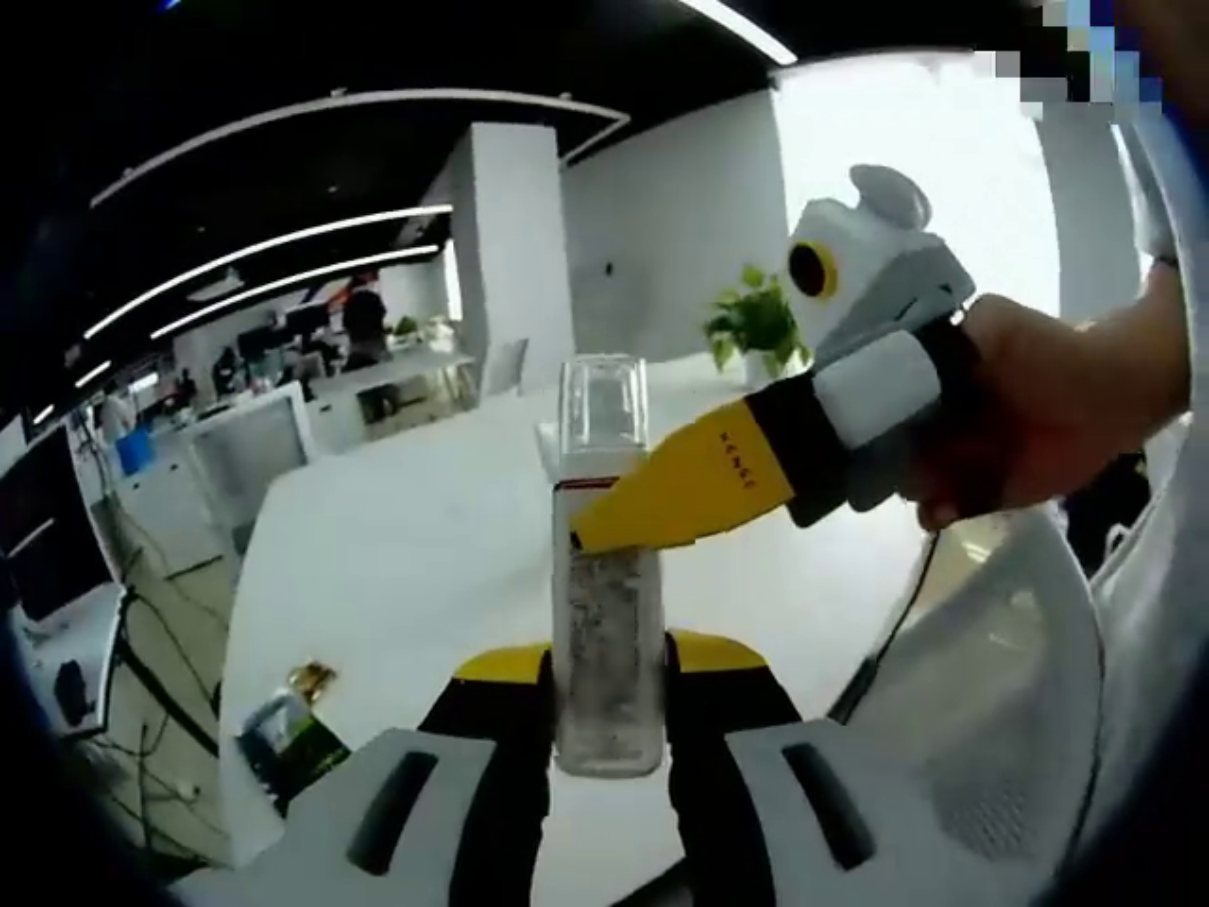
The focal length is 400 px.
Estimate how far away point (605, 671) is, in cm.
8.5
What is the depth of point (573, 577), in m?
0.092
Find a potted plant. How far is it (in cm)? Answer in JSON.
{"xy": [752, 322], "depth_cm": 103.3}
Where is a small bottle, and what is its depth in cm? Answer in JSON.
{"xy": [607, 650], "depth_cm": 8.6}
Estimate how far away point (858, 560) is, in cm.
41.7
